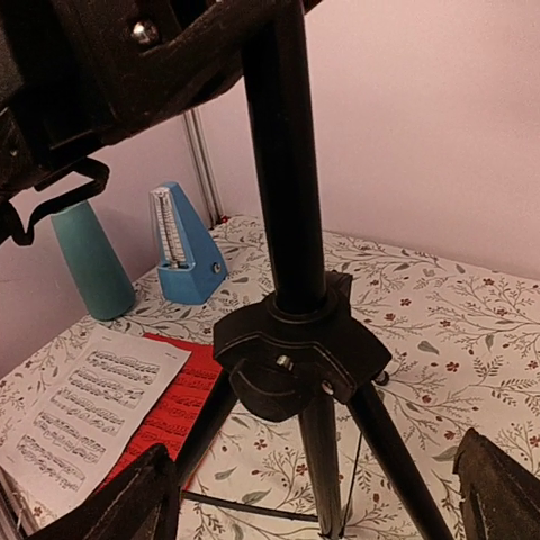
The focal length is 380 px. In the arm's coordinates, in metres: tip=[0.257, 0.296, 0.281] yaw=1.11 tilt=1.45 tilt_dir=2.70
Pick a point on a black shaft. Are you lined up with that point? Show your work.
Black shaft: pixel (370, 415)
Spot straight below the gripper: below the image
Gap right in the image ≈ 0.016 m
Gap up in the image ≈ 0.035 m
Image right, in the arm's axes = (cos(yaw), sin(yaw)) = (cos(1.11), sin(1.11)) = (0.445, 0.896)
Image up, in the arm's axes = (-sin(yaw), cos(yaw)) = (-0.896, 0.445)
Move = gap right × image right + gap up × image up = 0.016 × (0.445, 0.896) + 0.035 × (-0.896, 0.445) = (-0.024, 0.030) m
New position = tip + move = (0.257, 0.296) + (-0.024, 0.030) = (0.233, 0.326) m
Distance to move = √((-0.024)² + 0.030²) = 0.038 m
Lined up (within 0.02 m)? 0.038 ≥ 0.02, so no
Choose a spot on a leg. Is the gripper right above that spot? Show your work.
Leg: pixel (317, 424)
Spot straight below the gripper: below the image
Gap right in the image ≈ -0.009 m
Gap up in the image ≈ 0.059 m
Image right, in the arm's axes = (cos(yaw), sin(yaw)) = (cos(1.11), sin(1.11)) = (0.445, 0.896)
Image up, in the arm's axes = (-sin(yaw), cos(yaw)) = (-0.896, 0.445)
Move = gap right × image right + gap up × image up = -0.009 × (0.445, 0.896) + 0.059 × (-0.896, 0.445) = (-0.057, 0.018) m
New position = tip + move = (0.257, 0.296) + (-0.057, 0.018) = (0.200, 0.314) m
Distance to move = √((-0.057)² + 0.018²) = 0.060 m
Lined up (within 0.02 m)? 0.060 ≥ 0.02, so no
